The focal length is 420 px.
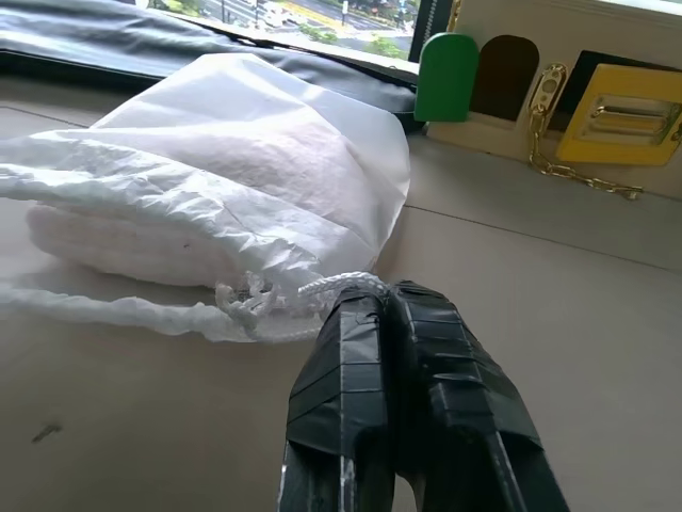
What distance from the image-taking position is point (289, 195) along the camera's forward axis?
0.17 m

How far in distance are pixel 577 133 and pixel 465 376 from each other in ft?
1.14

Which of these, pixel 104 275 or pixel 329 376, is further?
pixel 104 275

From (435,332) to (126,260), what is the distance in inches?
5.74

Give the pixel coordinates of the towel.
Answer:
(193, 208)

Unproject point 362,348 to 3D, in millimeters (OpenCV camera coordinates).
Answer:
(5, 15, 68)

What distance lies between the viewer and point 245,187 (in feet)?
0.53

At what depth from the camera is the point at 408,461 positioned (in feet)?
0.21

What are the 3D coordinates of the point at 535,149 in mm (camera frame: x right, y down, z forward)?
(176, -93, 361)

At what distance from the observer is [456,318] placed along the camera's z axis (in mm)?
74

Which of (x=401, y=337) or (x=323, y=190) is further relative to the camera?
(x=323, y=190)

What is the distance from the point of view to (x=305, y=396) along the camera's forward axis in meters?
0.06

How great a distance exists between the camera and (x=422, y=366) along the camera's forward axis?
63 mm

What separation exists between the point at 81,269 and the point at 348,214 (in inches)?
4.93

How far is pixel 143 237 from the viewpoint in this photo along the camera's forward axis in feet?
0.53

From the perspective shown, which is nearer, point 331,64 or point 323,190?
point 323,190

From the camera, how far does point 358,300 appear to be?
8.3cm
